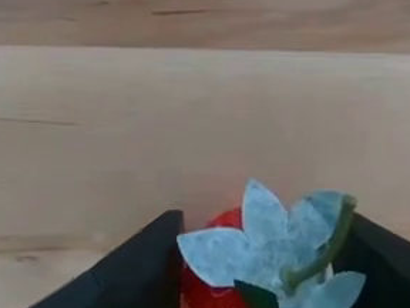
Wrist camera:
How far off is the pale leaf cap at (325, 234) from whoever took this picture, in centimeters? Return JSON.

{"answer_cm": 8.9}

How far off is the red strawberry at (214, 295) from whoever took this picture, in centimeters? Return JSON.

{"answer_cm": 9.0}

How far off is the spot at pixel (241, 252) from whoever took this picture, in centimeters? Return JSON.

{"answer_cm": 8.8}

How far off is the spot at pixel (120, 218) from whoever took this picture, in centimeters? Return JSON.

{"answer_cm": 10.9}

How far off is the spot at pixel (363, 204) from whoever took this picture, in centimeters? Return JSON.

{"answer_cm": 11.4}

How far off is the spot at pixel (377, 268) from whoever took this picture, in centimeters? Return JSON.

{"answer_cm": 7.9}

